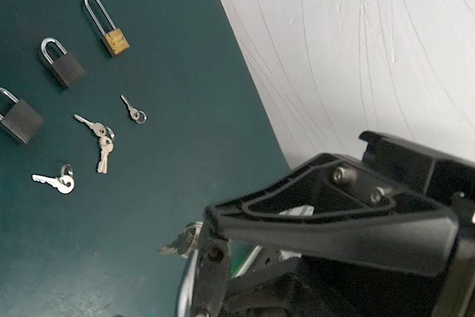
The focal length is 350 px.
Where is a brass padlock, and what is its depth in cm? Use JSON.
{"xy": [115, 43], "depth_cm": 42.8}
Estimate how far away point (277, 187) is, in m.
0.153
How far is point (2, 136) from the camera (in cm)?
31.8
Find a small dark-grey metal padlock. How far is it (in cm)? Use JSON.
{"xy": [63, 67], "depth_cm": 36.8}
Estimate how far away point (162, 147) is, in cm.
46.0
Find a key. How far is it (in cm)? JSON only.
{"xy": [63, 183], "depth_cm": 34.7}
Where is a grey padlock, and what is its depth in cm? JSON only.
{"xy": [22, 120], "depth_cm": 32.2}
